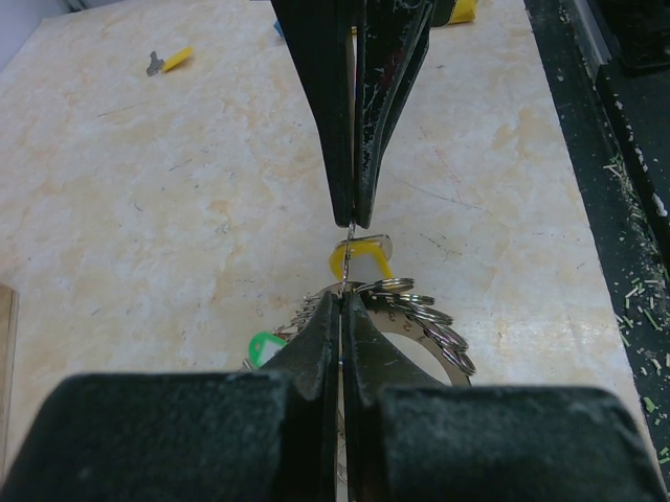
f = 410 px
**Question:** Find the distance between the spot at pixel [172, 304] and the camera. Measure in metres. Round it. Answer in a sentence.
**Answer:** In camera coordinates, the spot at pixel [172, 304] has a depth of 0.30 metres.

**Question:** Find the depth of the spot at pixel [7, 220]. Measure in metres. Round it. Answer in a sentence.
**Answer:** From the viewpoint of this photo, the spot at pixel [7, 220] is 0.40 metres away.

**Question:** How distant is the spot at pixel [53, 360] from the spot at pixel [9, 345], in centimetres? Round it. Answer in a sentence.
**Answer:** Measured in 3D, the distance from the spot at pixel [9, 345] to the spot at pixel [53, 360] is 4 centimetres.

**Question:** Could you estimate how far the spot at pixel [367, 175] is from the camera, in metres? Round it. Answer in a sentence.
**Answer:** From where the picture was taken, the spot at pixel [367, 175] is about 0.13 metres away.

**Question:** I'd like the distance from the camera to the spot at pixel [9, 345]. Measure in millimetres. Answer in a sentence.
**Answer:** The camera sees the spot at pixel [9, 345] at a depth of 313 millimetres.

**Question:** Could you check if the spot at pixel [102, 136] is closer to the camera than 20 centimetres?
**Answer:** no

